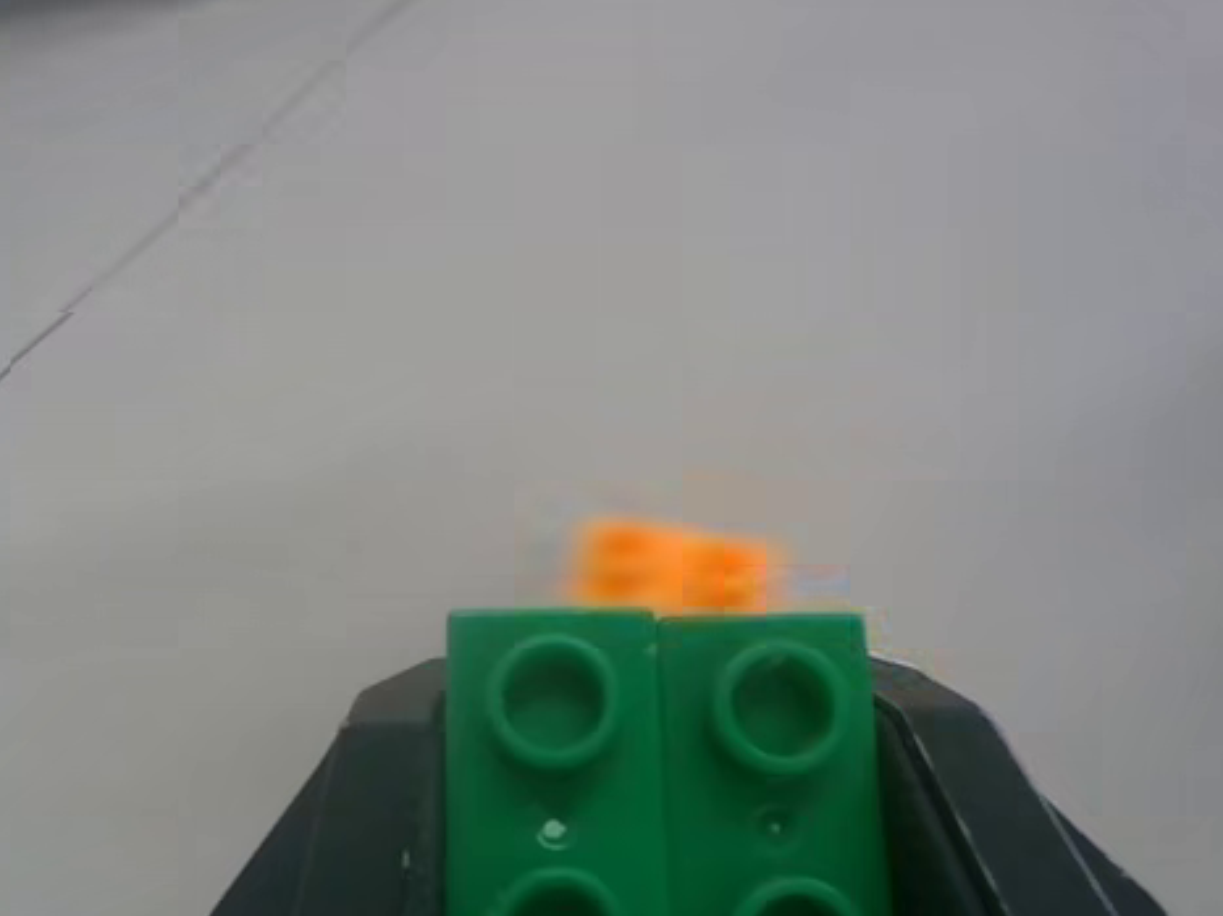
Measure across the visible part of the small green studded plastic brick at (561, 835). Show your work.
Real size ≈ 1.6 cm
Edges: (447, 835), (665, 835)
Apparent size = 665 − 447 = 218 px
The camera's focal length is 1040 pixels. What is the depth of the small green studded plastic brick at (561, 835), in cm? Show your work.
Distance from the camera = focal length × real size / apparent size = 1040 × 1.6 / 218 = 7.6 cm
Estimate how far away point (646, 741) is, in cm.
7.6
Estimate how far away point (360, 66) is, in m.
0.319
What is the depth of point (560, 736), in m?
0.076
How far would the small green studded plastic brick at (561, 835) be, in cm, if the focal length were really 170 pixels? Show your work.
Distance from the camera = focal length × real size / apparent size = 170 × 1.6 / 218 = 1.2 cm
